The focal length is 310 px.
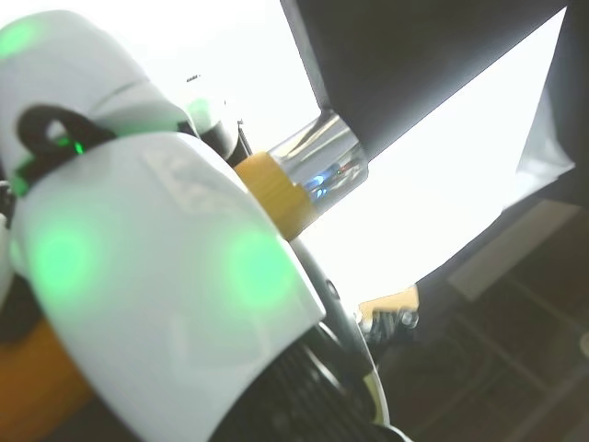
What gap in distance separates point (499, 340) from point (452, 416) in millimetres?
539

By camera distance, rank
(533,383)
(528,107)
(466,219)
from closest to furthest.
(528,107)
(466,219)
(533,383)

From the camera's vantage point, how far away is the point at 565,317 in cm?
172.0

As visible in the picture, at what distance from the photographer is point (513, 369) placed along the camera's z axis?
1.733m

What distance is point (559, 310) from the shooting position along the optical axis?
5.708ft

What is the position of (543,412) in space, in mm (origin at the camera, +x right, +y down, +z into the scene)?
(1259, 876, 1571)

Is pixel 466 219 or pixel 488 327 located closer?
pixel 466 219

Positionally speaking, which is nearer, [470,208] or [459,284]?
[470,208]

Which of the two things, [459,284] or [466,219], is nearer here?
[466,219]

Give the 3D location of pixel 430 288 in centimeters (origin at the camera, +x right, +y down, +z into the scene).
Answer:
(79.5, 26.1, 195.5)

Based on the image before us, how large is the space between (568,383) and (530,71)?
1899 mm

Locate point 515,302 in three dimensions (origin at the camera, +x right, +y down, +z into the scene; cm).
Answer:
(127.8, 33.2, 182.1)

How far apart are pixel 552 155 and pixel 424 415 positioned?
1.752 m

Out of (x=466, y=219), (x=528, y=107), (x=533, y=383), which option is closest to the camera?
(x=528, y=107)

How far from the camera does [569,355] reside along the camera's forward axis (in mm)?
1649

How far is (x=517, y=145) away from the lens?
501mm

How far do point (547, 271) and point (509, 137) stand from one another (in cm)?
174.7

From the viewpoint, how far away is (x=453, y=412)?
1.754m

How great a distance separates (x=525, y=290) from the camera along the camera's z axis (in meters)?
1.804

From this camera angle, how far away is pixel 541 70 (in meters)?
0.399

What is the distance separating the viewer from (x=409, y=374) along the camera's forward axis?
76.98 inches

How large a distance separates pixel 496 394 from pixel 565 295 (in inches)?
28.09

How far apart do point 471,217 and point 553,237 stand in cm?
164.0
